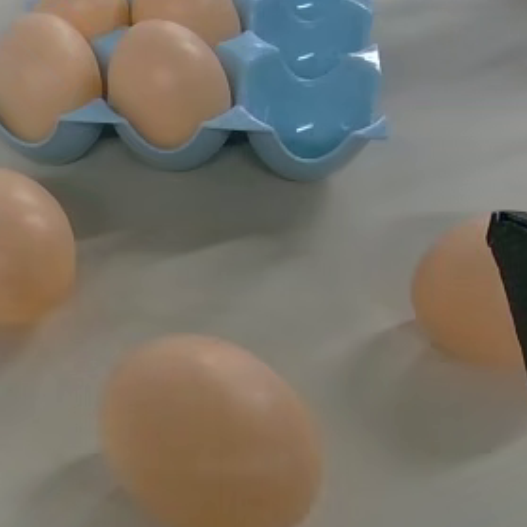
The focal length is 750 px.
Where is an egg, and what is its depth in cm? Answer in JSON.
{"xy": [212, 444], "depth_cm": 14.0}
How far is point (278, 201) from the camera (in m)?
0.250
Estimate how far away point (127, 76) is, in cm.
24.5
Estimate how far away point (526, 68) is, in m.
0.317
